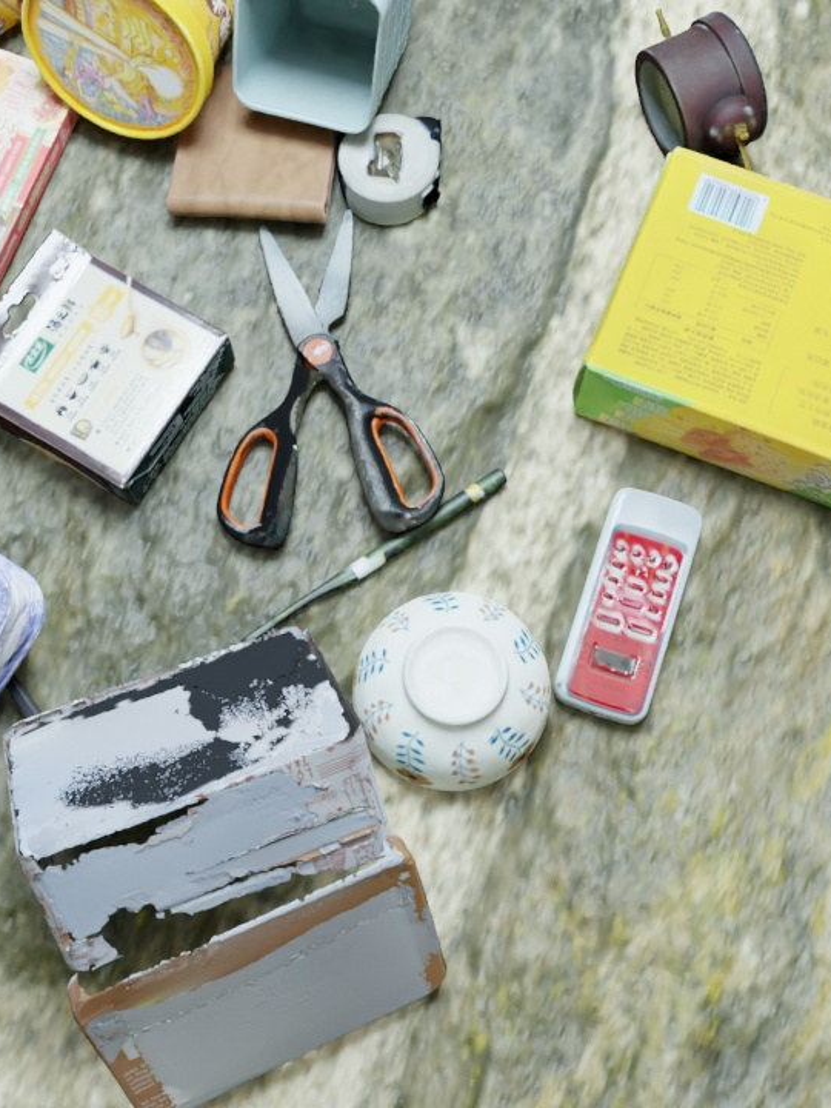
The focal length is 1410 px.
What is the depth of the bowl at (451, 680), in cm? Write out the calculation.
Edges: (352, 691), (552, 691)
Real span ≈ 11.1 cm
Apparent span = 552 - 352 = 200 px
Depth = focal length × real span / apparent span = 1410 × 11.1 / 200 = 78.3 cm
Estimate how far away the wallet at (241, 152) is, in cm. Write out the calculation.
Edges: (176, 141), (337, 141)
Real span ≈ 10.2 cm
Apparent span = 337 - 176 = 161 px
Depth = focal length × real span / apparent span = 1410 × 10.2 / 161 = 89.3 cm
